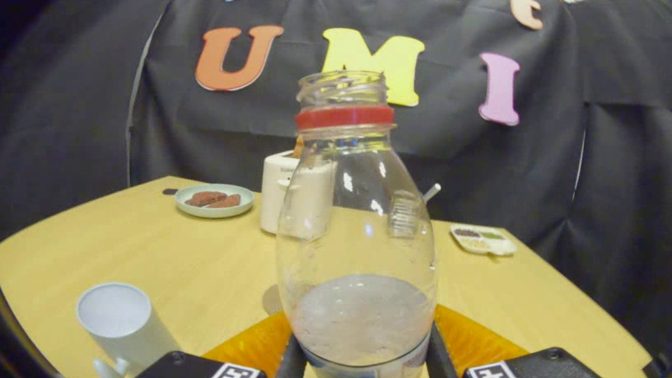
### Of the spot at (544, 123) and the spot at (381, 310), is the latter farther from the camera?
nope

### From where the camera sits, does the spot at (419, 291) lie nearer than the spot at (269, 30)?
yep

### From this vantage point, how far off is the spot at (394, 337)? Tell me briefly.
Roughly 0.084m.

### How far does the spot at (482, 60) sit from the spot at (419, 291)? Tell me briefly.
About 0.950m, straight-line.

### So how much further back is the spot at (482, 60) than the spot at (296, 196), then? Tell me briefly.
0.625m, approximately.

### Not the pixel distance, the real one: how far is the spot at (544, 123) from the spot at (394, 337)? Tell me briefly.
Roughly 0.998m in a straight line.

